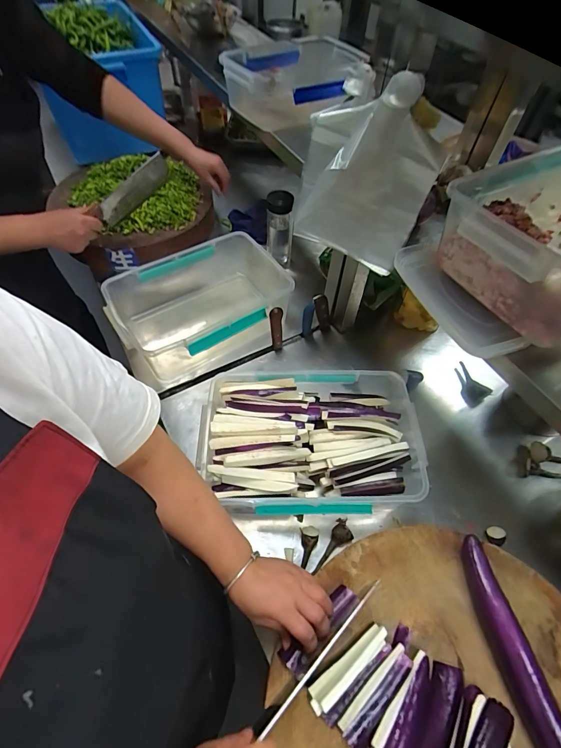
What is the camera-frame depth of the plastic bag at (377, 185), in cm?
58.4
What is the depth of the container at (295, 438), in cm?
67.6
